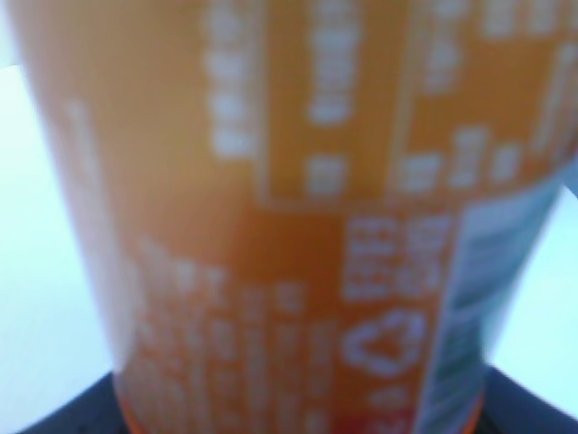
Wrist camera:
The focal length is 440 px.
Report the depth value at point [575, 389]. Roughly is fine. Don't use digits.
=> One hundred seventy-eight millimetres.
